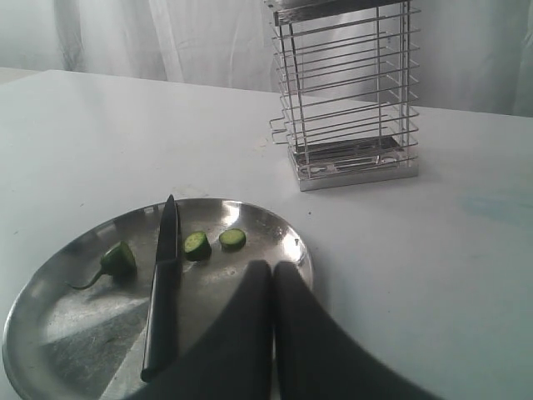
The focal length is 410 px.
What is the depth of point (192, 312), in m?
0.359
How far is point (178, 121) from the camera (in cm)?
76.9
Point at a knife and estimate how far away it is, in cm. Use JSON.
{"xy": [163, 283], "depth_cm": 35.3}
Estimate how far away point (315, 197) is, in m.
0.509
